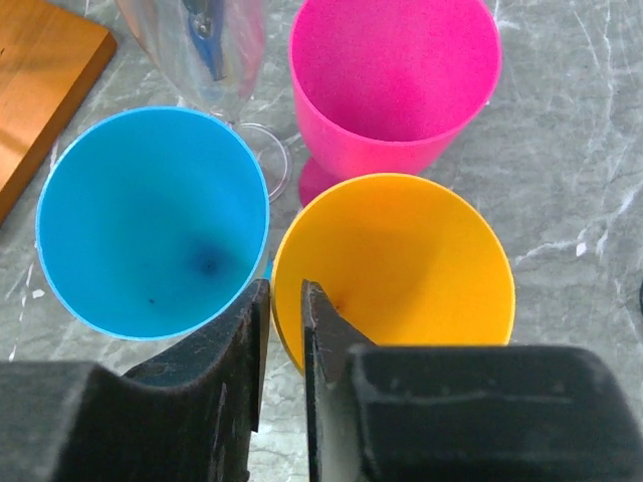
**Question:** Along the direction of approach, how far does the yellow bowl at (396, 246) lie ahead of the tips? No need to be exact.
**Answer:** 4cm.

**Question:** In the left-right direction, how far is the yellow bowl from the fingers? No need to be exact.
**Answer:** 5cm right.

